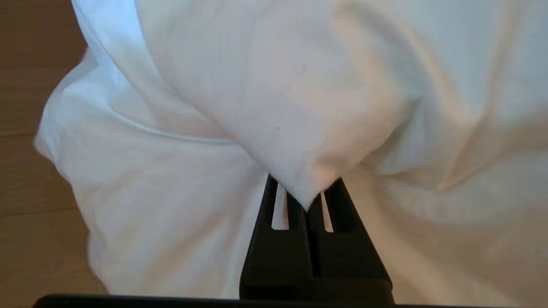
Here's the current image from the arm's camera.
Operator: More than 40 centimeters between the camera and the point at <22, 87>? (Y/N)
Robot: Y
Operator: How far does the point at <61, 228> sit from the point at <44, 60> (cm)?
Robot: 42.2
Operator: the depth at the point at <49, 200> (cm)?
Robot: 63.2
Operator: How far into the scene is the point at <22, 244>, counting from the camera (cm)?
Robot: 61.3
Operator: How far from the camera would you say the point at <36, 30> is (cm)?
Robot: 71.2
Operator: Quick one: depth of the point at <44, 60> (cm)?
Robot: 69.4
